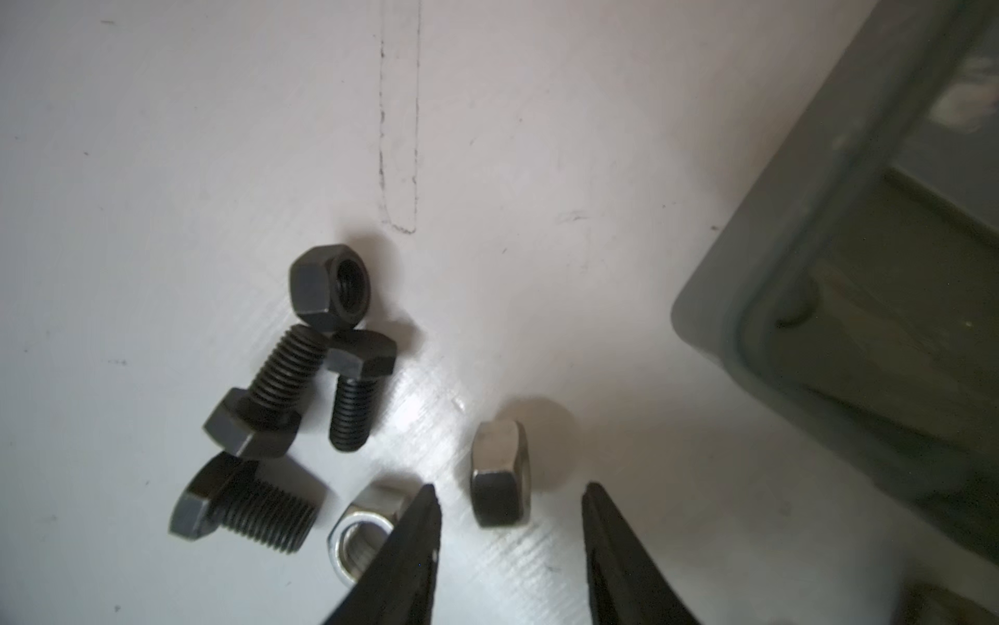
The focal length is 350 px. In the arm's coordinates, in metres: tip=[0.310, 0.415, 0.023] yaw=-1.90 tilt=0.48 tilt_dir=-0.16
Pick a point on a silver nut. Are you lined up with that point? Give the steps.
Silver nut: at (499, 474)
Where the gripper would land: (505, 509)
Offset right in the picture ≈ 0.000 m
Offset up in the picture ≈ 0.014 m
Picture right, in the arm's axes = (cos(yaw), sin(yaw)) = (cos(-1.90), sin(-1.90)) = (-0.323, -0.946)
Picture up, in the arm's axes = (-sin(yaw), cos(yaw)) = (0.946, -0.323)
Move = offset right * picture right + offset up * picture up = 0.000 * (-0.323, -0.946) + 0.014 * (0.946, -0.323) = (0.013, -0.005) m
Target = tip + move = (0.310, 0.415) + (0.013, -0.005) = (0.323, 0.410) m
Length of the move = sqrt(0.013^2 + (-0.005)^2) = 0.014 m
Lined up (within 0.02 m)? 0.014 < 0.02, so yes
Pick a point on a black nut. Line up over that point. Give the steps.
Black nut: at (330, 286)
Where the gripper would land: (505, 509)
Offset right in the picture ≈ -0.047 m
Offset up in the picture ≈ 0.056 m
Picture right, in the arm's axes = (cos(yaw), sin(yaw)) = (cos(-1.90), sin(-1.90)) = (-0.323, -0.946)
Picture up, in the arm's axes = (-sin(yaw), cos(yaw)) = (0.946, -0.323)
Move = offset right * picture right + offset up * picture up = -0.047 * (-0.323, -0.946) + 0.056 * (0.946, -0.323) = (0.068, 0.026) m
Target = tip + move = (0.310, 0.415) + (0.068, 0.026) = (0.378, 0.441) m
Length of the move = sqrt(0.068^2 + 0.026^2) = 0.073 m
Lined up to begin with (within 0.02 m)? 0.073 >= 0.02, so no
